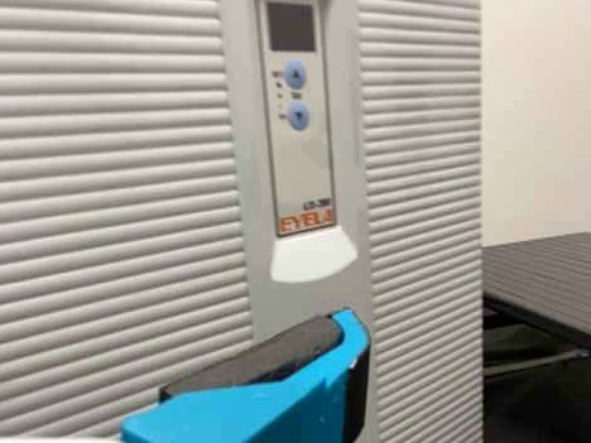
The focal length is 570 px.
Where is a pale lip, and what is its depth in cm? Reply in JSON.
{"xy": [312, 255], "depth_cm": 27.5}
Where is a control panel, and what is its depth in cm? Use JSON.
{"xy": [299, 147], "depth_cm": 26.4}
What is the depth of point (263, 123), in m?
0.251
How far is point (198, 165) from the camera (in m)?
0.235
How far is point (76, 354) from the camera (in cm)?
21.5
